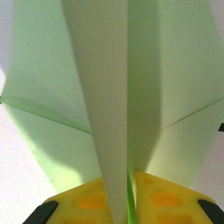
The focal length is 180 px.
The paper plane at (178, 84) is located 2.1 in from the end effector's fingertips.
